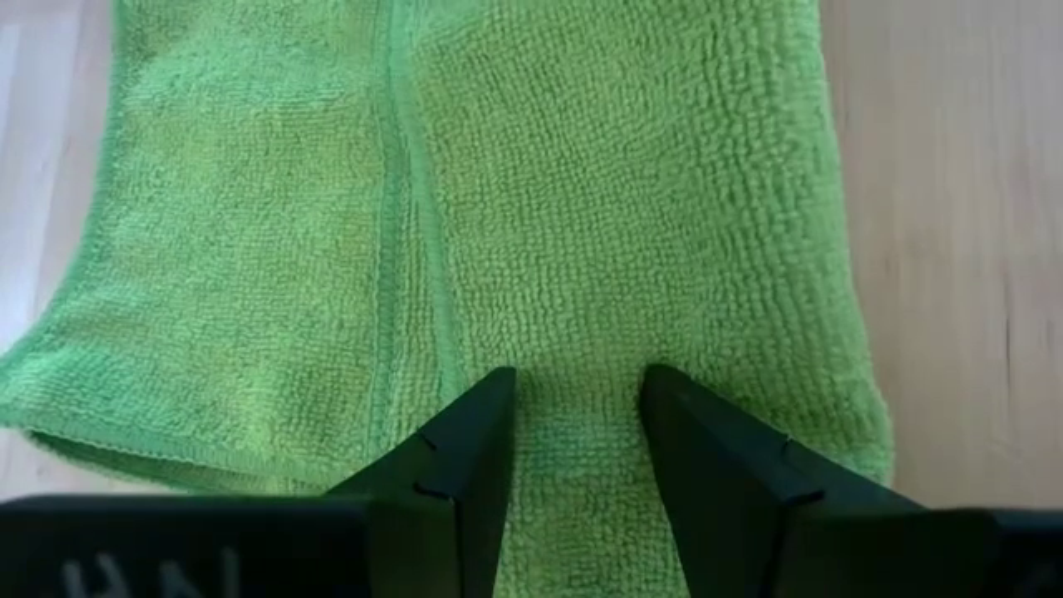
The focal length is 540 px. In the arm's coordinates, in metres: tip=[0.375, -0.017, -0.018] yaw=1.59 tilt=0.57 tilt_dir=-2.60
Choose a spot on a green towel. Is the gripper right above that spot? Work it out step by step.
Green towel: pixel (437, 190)
Spot straight below the gripper: (586, 398)
Error right in the image ≈ -0.028 m
Error up in the image ≈ 0.043 m
Image right, in the arm's axes = (cos(yaw), sin(yaw)) = (cos(1.59), sin(1.59)) = (-0.019, 1.000)
Image up, in the arm's axes = (-sin(yaw), cos(yaw)) = (-1.000, -0.019)
Move = error right × image right + error up × image up = -0.028 × (-0.019, 1.000) + 0.043 × (-1.000, -0.019) = (-0.042, -0.029) m
Goal = tip + move = (0.375, -0.017) + (-0.042, -0.029) = (0.333, -0.046) m
Distance to move = √((-0.042)² + (-0.029)²) = 0.051 m
Lined up (within 0.02 m)? 0.051 ≥ 0.02, so no
